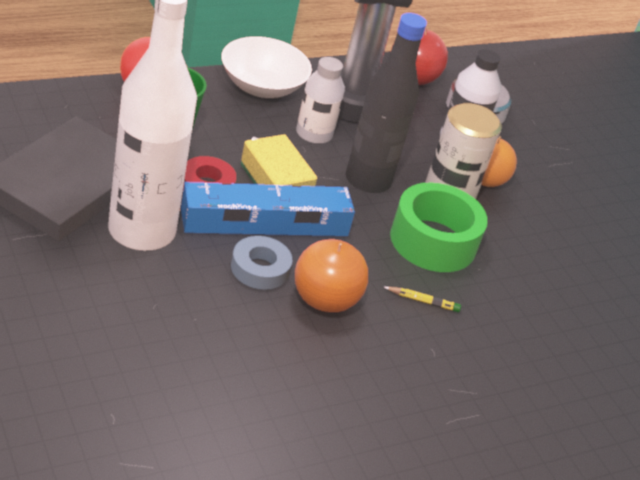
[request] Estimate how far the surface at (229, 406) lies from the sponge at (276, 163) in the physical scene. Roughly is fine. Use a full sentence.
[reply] The straight-line distance between the sponge at (276, 163) and the surface at (229, 406) is 0.4 metres.
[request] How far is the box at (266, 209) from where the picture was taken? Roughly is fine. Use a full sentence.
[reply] In this image, the depth of the box at (266, 209) is roughly 1.3 metres.
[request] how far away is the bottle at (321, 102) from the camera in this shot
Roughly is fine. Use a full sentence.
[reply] The z-distance from the camera to the bottle at (321, 102) is 1.5 metres.
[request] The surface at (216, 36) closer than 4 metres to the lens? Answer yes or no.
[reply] yes
